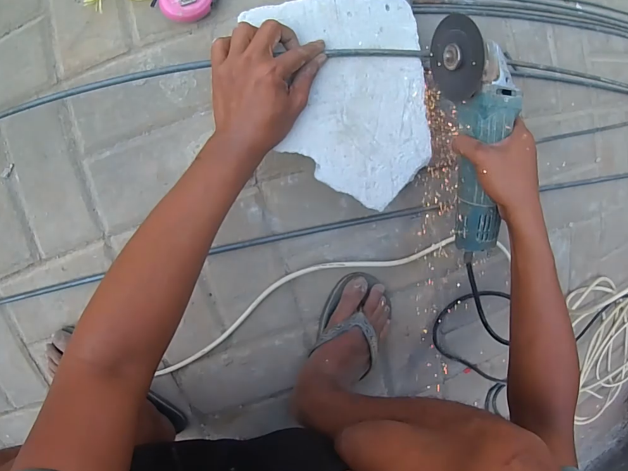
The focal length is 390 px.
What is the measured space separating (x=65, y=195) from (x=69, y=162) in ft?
0.143

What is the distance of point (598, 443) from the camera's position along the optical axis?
1026 millimetres

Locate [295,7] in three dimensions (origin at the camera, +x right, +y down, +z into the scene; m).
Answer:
(-0.022, -0.249, 0.374)

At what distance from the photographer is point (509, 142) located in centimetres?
37.4

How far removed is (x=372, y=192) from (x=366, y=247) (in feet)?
0.391

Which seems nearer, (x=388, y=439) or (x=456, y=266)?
(x=388, y=439)

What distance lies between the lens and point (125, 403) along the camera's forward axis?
232mm

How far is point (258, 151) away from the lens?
1.201ft

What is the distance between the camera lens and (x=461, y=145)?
39.3cm

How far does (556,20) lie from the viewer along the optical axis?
0.522 metres

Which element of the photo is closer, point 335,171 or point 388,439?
point 388,439

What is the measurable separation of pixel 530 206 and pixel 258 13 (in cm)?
34.7

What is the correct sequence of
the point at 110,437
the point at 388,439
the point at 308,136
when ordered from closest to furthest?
the point at 110,437
the point at 388,439
the point at 308,136

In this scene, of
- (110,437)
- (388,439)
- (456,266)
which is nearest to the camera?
(110,437)

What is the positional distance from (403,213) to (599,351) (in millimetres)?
739

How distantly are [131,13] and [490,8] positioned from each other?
1.676 ft

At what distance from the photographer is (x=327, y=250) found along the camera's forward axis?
1.759 ft

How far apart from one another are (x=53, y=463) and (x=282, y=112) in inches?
13.53

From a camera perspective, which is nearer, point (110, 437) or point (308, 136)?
point (110, 437)

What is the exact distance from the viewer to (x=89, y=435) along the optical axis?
0.192 m

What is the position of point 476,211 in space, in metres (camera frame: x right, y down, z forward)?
(0.186, -0.030, 0.423)

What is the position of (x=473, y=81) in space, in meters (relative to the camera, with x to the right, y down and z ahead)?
(0.161, -0.161, 0.356)

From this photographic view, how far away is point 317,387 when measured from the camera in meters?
0.490
